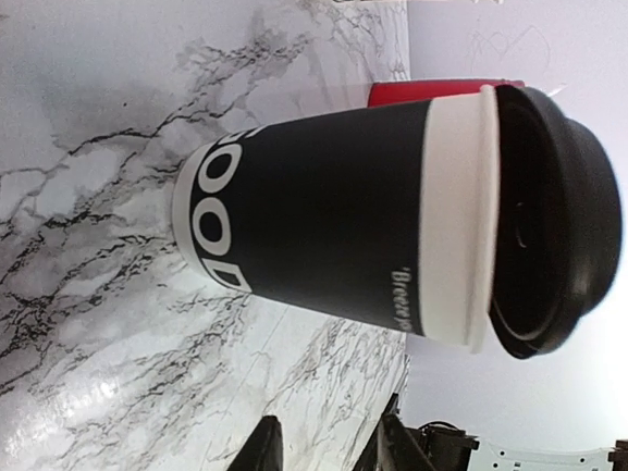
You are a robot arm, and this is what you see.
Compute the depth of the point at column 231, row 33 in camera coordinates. 15.2 cm
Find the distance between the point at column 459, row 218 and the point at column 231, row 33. 13.8 cm
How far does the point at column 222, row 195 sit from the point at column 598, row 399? 78.0 cm
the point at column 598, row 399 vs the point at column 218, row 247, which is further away the point at column 598, row 399
